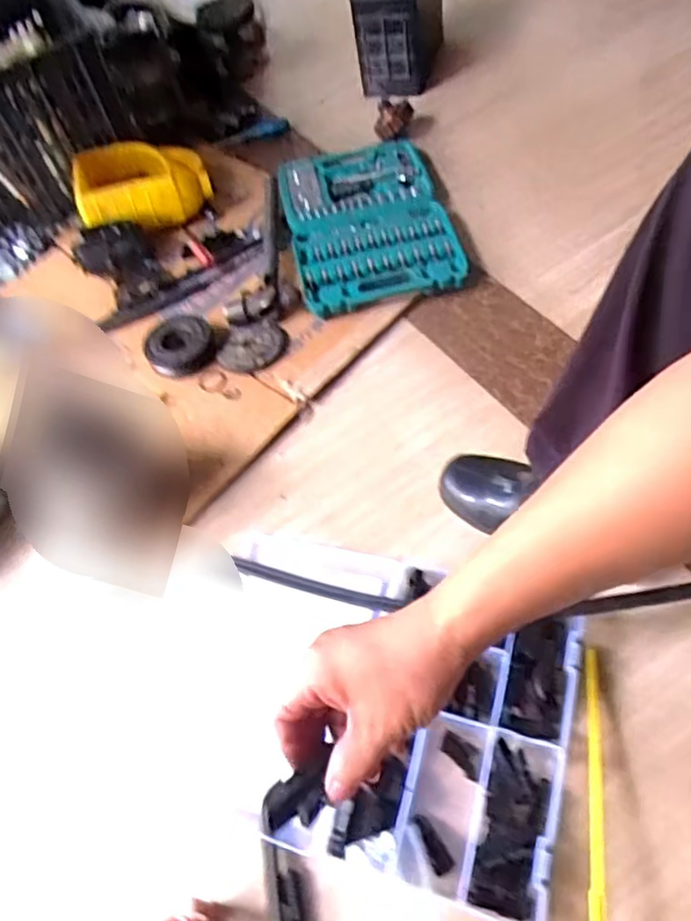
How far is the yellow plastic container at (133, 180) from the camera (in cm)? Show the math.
Edges: (72, 185), (212, 185)
Physical size ~ 24.4 cm
Size in the image = 212 - 72 = 140 px
Focal length ~ 670 px
Distance = focal length * physical size / size in the image = 670 * 24.4 / 140 = 116.8 cm
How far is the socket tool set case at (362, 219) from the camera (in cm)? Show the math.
Edges: (291, 249), (449, 213)
Physical size ~ 27.2 cm
Size in the image = sqrt((449 - 291)**2 + (249 - 213)**2) = 162 px
Distance = focal length * physical size / size in the image = 670 * 27.2 / 162 = 112.5 cm
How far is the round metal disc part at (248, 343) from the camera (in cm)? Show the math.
Edges: (220, 346), (288, 346)
Physical size ~ 10.3 cm
Size in the image = 288 - 220 = 68 px
Distance = focal length * physical size / size in the image = 670 * 10.3 / 68 = 101.5 cm
